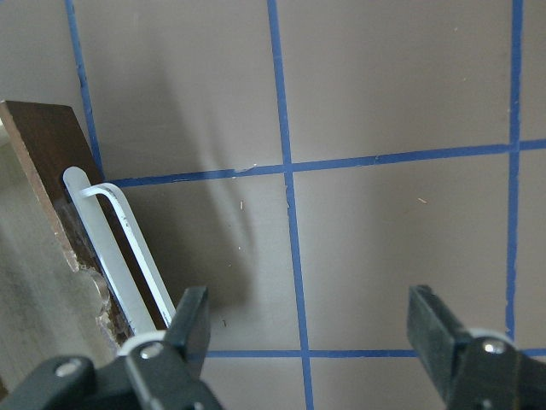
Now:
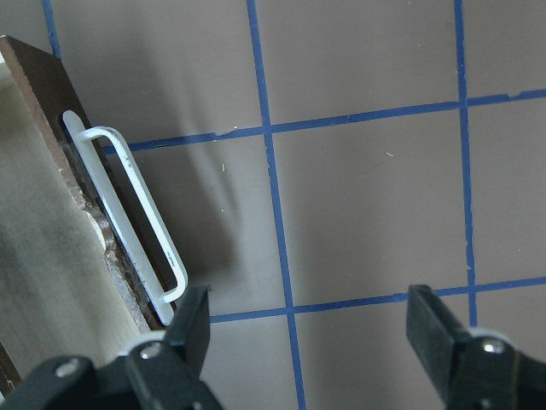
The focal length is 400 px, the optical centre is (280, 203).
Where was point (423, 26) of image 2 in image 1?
[469, 59]
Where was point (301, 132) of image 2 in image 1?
[324, 172]
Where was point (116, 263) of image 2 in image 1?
[108, 325]
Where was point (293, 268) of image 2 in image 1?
[311, 312]
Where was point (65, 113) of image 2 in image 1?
[66, 171]
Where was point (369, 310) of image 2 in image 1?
[391, 363]
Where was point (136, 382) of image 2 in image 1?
on the gripper
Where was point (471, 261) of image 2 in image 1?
[510, 323]
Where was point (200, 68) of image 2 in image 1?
[220, 102]
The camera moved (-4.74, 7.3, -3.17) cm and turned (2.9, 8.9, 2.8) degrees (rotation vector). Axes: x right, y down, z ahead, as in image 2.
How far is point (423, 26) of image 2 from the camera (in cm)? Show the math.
Same point in image 1: (469, 59)
Lens distortion: small
Corrected for the turn = (469, 59) rotated by (-2.9, -8.9, -2.8) degrees = (389, 82)
Parallax in y = 82 − 26 = 56 px
Pixels from centre = 82 − 203 = -121 px
Depth = (focal length × move down − pixels from centre × move ahead) / parallax = (400 × 7.3 − (-121) × (-3.17)) / 56 = (2920 − 383.57) / 56 = 2536.43 / 56 = 45.3 cm
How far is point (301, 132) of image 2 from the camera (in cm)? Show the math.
Same point in image 1: (324, 172)
Lens distortion: small
Corrected for the turn = (324, 172) rotated by (-2.9, -8.9, -2.8) degrees = (261, 192)
Parallax in y = 192 − 132 = 60 px
Pixels from centre = 192 − 203 = -11 px
Depth = (focal length × move down − pixels from centre × move ahead) / parallax = (400 × 7.3 − (-11) × (-3.17)) / 60 = (2920 − 34.87) / 60 = 2885.13 / 60 = 48.1 cm
